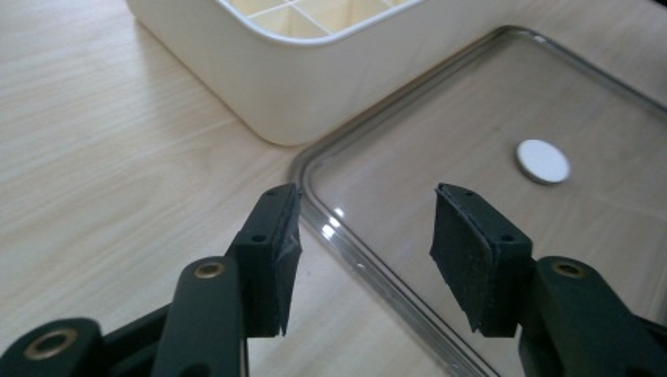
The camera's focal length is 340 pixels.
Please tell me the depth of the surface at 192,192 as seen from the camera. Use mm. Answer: 181 mm
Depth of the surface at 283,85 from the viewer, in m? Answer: 0.158 m
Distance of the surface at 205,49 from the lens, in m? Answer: 0.185 m
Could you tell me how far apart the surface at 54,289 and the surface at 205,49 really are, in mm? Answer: 135 mm
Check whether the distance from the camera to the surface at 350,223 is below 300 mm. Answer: yes
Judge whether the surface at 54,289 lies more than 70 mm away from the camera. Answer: yes
